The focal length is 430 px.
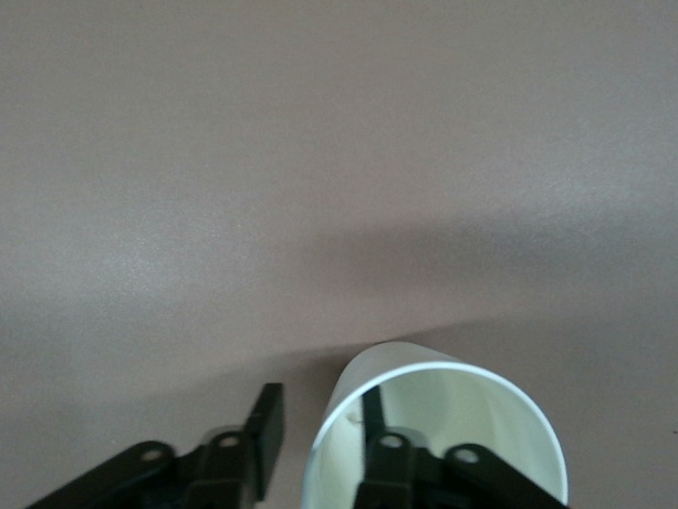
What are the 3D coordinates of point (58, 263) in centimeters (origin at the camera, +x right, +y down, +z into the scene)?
(-13.1, 0.4, 20.0)

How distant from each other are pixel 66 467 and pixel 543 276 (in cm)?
24.3

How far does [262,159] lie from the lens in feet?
0.662

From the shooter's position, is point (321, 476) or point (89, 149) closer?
point (321, 476)

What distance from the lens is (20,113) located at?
0.200m

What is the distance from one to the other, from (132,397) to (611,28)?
28.8 centimetres

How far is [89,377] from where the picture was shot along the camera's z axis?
0.657 ft

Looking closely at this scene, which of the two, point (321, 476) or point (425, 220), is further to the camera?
point (425, 220)

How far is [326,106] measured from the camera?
0.202 m

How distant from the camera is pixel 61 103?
20.0 cm

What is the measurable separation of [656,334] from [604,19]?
15.5cm

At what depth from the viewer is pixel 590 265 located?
0.204 metres

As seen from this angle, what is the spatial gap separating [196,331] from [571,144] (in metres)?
0.200

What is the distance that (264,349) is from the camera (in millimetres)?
201

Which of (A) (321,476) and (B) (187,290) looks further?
(B) (187,290)

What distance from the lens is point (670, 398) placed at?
0.204 meters

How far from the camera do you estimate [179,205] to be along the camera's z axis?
7.91 inches

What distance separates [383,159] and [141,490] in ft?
0.520

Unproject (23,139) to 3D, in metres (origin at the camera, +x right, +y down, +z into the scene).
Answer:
(-0.145, -0.053, 0.200)

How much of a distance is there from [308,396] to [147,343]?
7.9cm

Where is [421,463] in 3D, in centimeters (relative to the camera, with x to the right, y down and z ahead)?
(2.3, 5.7, 11.5)
